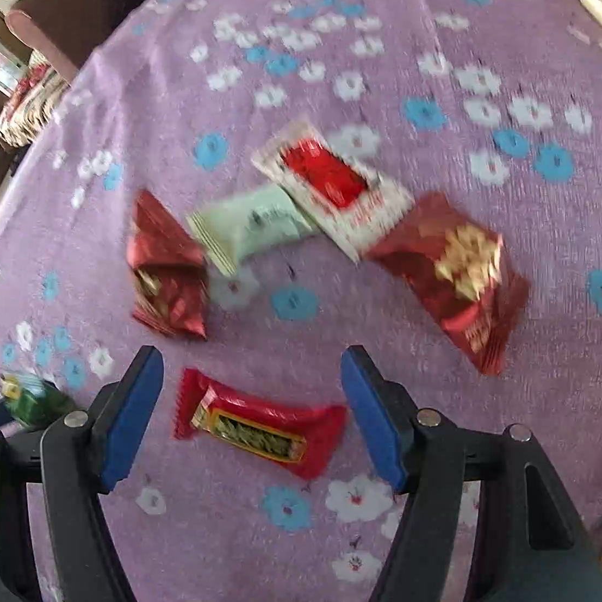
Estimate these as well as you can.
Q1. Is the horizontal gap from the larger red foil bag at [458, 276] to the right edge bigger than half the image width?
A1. No

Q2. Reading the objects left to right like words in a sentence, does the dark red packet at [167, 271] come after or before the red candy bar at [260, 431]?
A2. Before

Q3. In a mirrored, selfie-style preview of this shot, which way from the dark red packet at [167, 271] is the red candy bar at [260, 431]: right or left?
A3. Left

